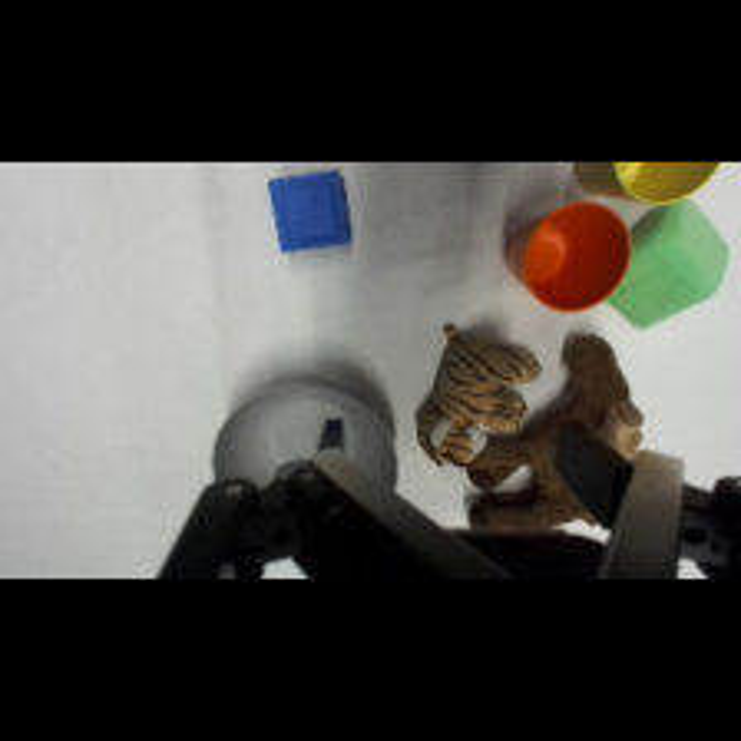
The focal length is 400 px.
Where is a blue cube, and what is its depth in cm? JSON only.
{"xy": [309, 210], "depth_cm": 31.8}
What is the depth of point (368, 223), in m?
0.37
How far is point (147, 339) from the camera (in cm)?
40.1
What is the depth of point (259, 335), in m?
0.40
